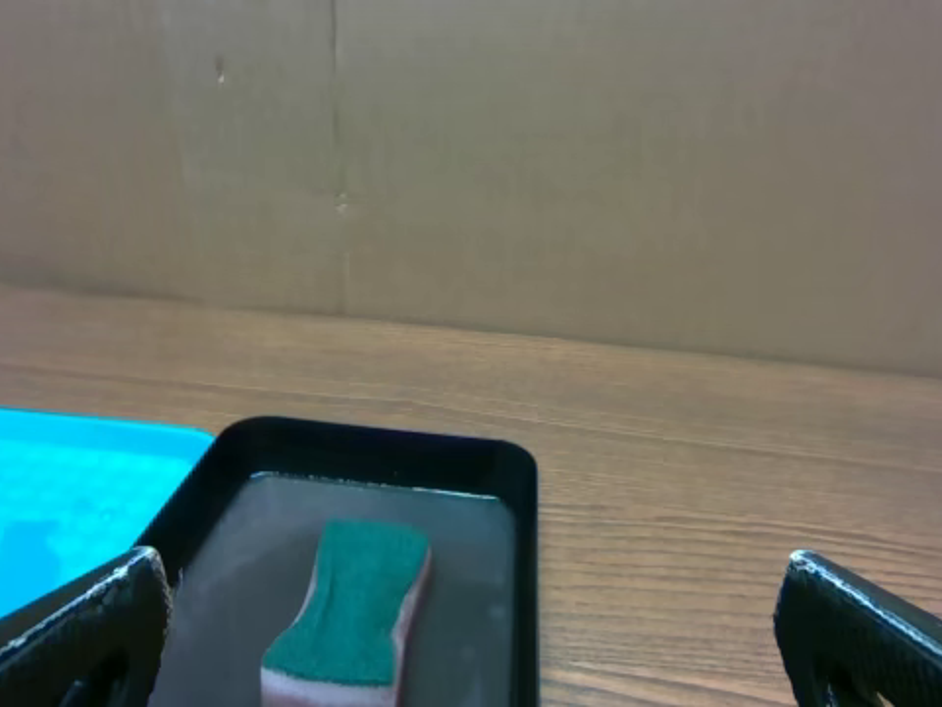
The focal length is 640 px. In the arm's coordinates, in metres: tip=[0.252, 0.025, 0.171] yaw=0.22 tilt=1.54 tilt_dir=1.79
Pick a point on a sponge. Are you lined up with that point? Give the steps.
Sponge: pixel (332, 658)
Where the gripper would land if lowered vertically: below the picture
Gap right in the picture: about -0.046 m
Gap up in the picture: about 0.107 m
Picture right, in the arm's axes = (cos(yaw), sin(yaw)) = (cos(0.22), sin(0.22)) = (0.976, 0.218)
Picture up, in the arm's axes = (-sin(yaw), cos(yaw)) = (-0.218, 0.976)
Move = gap right * picture right + gap up * picture up = -0.046 * (0.976, 0.218) + 0.107 * (-0.218, 0.976) = (-0.068, 0.094) m
Target = tip + move = (0.252, 0.025) + (-0.068, 0.094) = (0.184, 0.119) m
Length of the move = sqrt((-0.068)^2 + 0.094^2) = 0.116 m
Lined up (within 0.02 m)? 0.116 >= 0.02, so no
